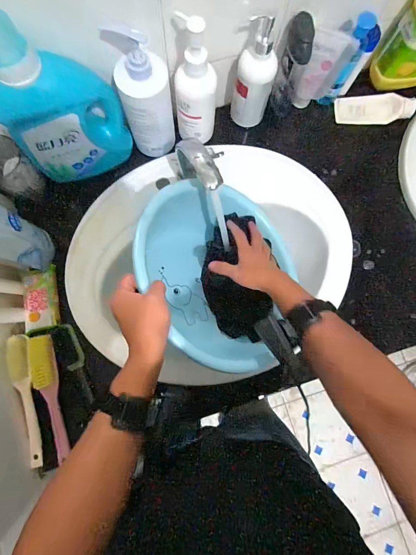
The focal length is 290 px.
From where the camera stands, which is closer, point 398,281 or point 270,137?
point 398,281

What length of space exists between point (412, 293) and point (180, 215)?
485 mm

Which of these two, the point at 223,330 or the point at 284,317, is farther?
the point at 223,330

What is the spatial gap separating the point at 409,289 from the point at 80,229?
0.649 meters

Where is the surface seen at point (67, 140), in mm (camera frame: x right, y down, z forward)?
(-225, -219, 462)

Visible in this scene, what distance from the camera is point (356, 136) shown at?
0.616 meters

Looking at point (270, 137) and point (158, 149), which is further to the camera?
point (270, 137)

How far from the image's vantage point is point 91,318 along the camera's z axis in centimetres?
53.2

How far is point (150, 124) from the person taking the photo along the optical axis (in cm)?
49.5

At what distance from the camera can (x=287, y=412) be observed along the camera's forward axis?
1.270 meters

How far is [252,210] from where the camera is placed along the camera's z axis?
0.575 m

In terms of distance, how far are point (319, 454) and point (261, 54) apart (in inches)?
55.80

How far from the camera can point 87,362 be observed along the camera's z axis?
0.520 m

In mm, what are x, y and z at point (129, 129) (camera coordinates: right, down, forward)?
(-145, -273, 531)

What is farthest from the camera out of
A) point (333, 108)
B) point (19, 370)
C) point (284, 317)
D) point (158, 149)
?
point (333, 108)

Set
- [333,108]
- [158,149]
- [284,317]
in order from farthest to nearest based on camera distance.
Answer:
[333,108], [158,149], [284,317]

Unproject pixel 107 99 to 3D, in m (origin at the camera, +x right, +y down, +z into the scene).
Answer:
(-0.165, -0.290, 0.469)

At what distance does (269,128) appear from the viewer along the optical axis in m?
0.641

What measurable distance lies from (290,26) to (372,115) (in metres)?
0.264

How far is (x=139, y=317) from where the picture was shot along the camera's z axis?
35.1cm

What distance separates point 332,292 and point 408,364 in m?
1.081

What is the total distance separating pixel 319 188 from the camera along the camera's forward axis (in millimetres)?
577

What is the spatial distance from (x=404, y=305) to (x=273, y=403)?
87.4cm
